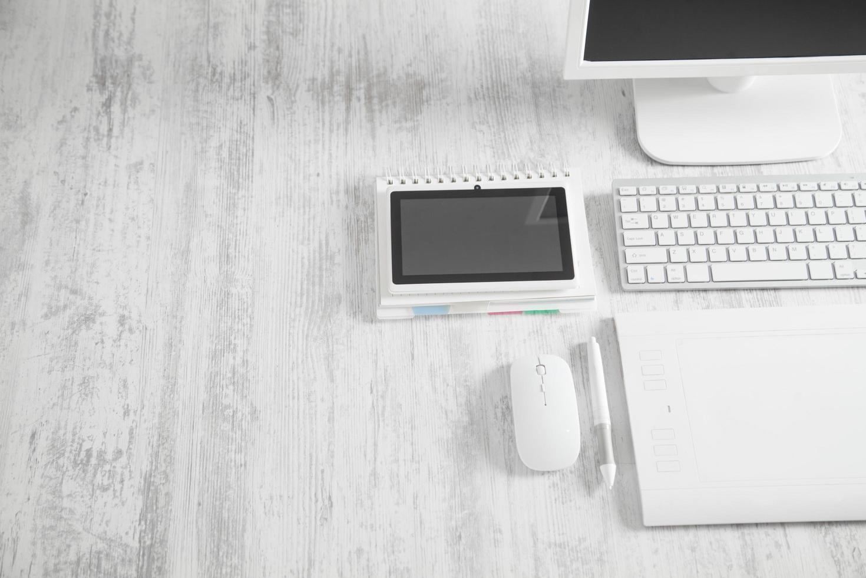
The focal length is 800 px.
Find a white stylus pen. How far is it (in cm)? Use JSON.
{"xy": [600, 413], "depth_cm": 72.4}
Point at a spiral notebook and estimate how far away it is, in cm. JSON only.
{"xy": [486, 298], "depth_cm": 75.9}
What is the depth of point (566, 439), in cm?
69.7
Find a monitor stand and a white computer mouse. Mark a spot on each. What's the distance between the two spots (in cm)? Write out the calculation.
Monitor stand: pixel (736, 120), depth ≈ 83.9 cm
White computer mouse: pixel (545, 413), depth ≈ 70.4 cm
Gap across the image ≈ 36.1 cm
Depth gap = 83.9 − 70.4 = 13.5 cm
Total distance = √(gap across the image² + depth gap²) = √(36.1² + 13.5²) = 38.5 cm
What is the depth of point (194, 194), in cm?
82.6
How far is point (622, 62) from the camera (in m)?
0.754
